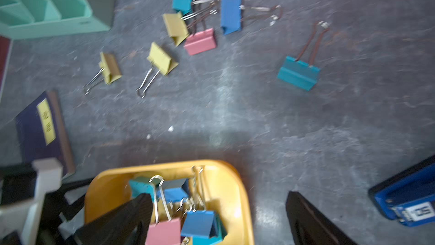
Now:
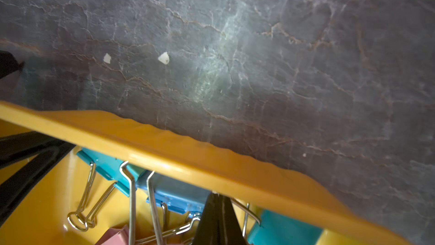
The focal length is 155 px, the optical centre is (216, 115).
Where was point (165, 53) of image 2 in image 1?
[171, 127]
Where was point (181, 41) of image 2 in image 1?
[176, 120]
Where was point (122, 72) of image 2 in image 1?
[155, 140]
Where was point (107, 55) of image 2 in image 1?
[148, 135]
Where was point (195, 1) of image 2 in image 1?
[178, 104]
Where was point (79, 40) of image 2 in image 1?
[136, 132]
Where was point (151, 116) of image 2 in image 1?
[170, 155]
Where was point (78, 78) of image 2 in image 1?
[137, 149]
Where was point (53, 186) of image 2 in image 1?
hidden
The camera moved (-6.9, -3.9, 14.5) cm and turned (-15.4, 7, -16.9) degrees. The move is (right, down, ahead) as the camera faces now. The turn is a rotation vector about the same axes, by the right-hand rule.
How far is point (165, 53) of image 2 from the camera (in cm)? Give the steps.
In image 1: (171, 127)
Lens distortion: small, but non-square pixels can throw off triangulation
Estimated depth ≈ 12.0 cm
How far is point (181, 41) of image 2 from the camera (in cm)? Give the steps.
In image 1: (176, 120)
Lens distortion: small, but non-square pixels can throw off triangulation
Estimated depth ≈ 11.8 cm
